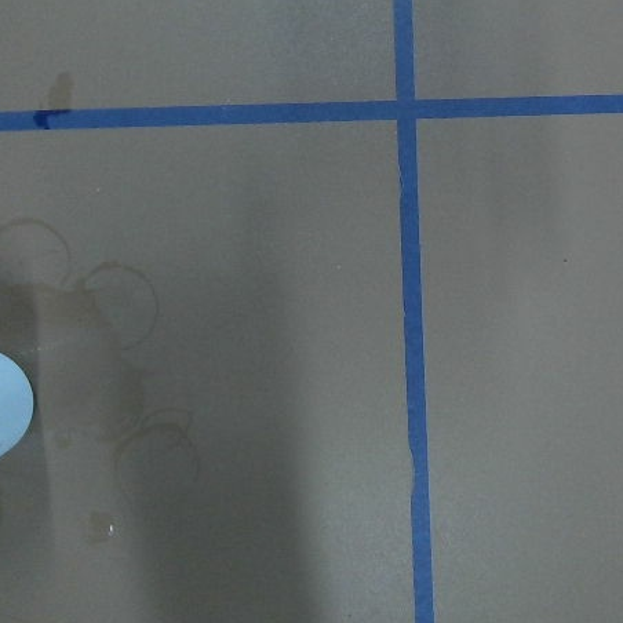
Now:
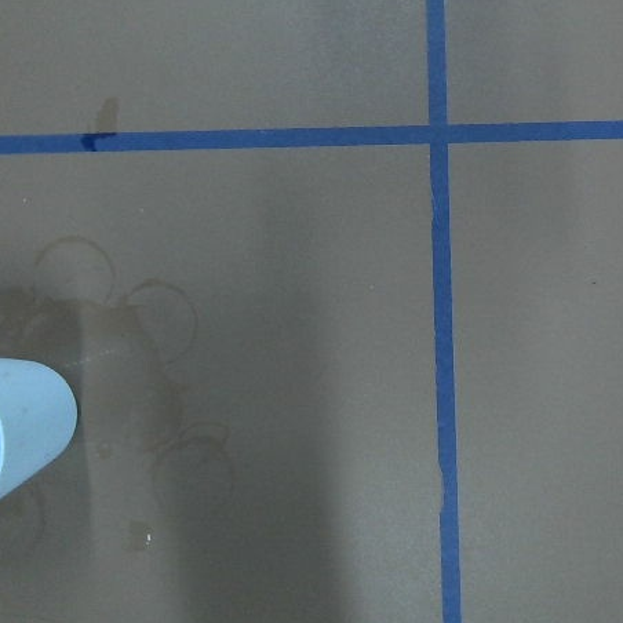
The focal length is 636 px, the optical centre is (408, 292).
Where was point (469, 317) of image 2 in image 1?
[439, 298]
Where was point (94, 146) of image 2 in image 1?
[47, 124]
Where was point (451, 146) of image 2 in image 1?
[419, 122]
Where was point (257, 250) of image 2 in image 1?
[219, 230]
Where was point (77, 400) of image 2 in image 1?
[34, 388]
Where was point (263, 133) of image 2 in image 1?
[225, 108]
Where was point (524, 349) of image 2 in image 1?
[495, 329]
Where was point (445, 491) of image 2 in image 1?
[417, 474]
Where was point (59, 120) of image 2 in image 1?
[9, 96]
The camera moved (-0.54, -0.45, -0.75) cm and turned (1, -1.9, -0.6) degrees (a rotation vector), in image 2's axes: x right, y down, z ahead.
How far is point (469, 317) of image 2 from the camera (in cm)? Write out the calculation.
In image 1: (439, 298)
Lens distortion: small
Corrected for the turn = (439, 298) rotated by (-1, 1.9, 0.6) degrees = (460, 310)
Parallax in x = 460 - 469 = -9 px, too small to triangulate
Depth by eye: about 34.6 cm
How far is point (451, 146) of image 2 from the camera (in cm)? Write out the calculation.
In image 1: (419, 122)
Lens distortion: small
Corrected for the turn = (419, 122) rotated by (-1, 1.9, 0.6) degrees = (442, 134)
Parallax in y = 134 - 146 = -12 px
Pixels from centre = 134 - 292 = -158 px
Depth = (focal length * move down - pixels from centre * move ahead) / parallax = (636 * (-0.45) - (-158) * (-0.75)) / (-12) = (-286.2 - 118.5) / (-12) = -404.7 / (-12) = 33.7 cm
